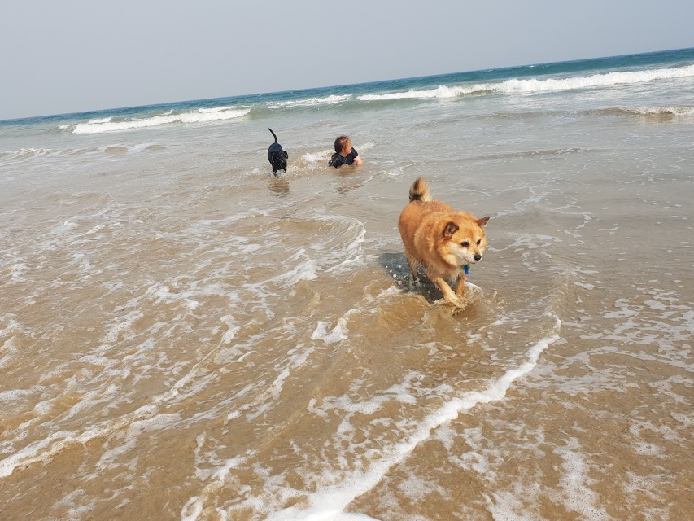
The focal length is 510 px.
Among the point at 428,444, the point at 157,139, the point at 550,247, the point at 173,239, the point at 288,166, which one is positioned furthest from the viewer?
the point at 157,139

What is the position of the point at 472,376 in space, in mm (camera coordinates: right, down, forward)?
(804, 740, 3243)

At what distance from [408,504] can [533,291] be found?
2592 millimetres

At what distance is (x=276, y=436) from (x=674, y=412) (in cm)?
216

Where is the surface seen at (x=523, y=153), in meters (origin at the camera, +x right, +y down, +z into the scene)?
(3.80, -2.30, 10.70)

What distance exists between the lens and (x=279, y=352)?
372 cm

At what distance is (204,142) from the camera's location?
2024 centimetres

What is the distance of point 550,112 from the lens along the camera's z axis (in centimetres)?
1790

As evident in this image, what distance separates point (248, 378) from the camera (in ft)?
11.2

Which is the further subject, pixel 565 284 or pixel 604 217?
pixel 604 217

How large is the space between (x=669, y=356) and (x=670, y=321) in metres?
0.53

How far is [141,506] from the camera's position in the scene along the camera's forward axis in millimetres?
2398

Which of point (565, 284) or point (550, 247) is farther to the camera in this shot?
point (550, 247)

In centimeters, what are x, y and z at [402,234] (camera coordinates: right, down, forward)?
(55, -26, 503)

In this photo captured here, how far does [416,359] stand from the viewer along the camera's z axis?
3539 mm

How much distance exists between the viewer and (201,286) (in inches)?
202

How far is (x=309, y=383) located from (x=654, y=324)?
2.52 metres

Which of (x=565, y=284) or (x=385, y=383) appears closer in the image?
(x=385, y=383)

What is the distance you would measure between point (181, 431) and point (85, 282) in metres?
3.25

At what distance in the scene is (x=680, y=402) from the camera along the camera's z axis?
279cm

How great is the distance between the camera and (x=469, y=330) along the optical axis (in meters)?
3.89

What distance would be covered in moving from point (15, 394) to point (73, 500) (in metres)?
1.34

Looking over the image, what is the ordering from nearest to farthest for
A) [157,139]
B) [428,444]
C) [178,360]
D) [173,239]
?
[428,444]
[178,360]
[173,239]
[157,139]
